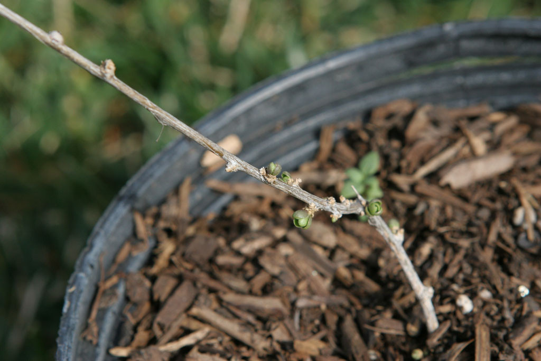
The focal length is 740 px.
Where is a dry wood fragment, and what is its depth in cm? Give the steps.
Location: (165, 346)
Edge pixels: (110, 353), (207, 334)
Apparent span = sqrt((207 - 110)**2 + (353 - 334)**2) = 99 px
True span ~ 3.0 cm
Depth = focal length * true span / apparent span = 740 * 3.0 / 99 = 22.4 cm
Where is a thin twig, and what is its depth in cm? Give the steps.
Location: (406, 267)
Edge pixels: (352, 185), (437, 326)
Apparent span = sqrt((437 - 352)**2 + (326 - 185)**2) = 165 px
True span ~ 4.7 cm
Depth = focal length * true span / apparent span = 740 * 4.7 / 165 = 21.1 cm
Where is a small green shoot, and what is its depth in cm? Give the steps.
Location: (363, 178)
Edge pixels: (354, 197), (375, 151)
Apparent span = sqrt((375 - 354)**2 + (197 - 151)**2) = 51 px
True span ~ 1.6 cm
Depth = focal length * true span / apparent span = 740 * 1.6 / 51 = 23.2 cm
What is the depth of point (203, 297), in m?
0.23
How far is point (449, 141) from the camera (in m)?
0.26
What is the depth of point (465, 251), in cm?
23.4
